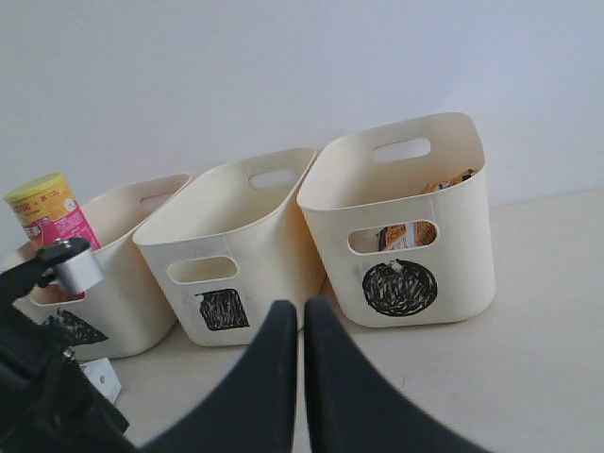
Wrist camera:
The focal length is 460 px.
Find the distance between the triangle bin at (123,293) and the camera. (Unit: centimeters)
52.3cm

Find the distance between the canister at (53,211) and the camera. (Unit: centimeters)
55.9cm

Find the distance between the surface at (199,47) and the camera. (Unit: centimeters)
61.4cm

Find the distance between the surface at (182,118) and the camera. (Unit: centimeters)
66.4cm

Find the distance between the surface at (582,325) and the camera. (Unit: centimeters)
39.8cm

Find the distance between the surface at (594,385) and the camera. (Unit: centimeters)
34.1cm

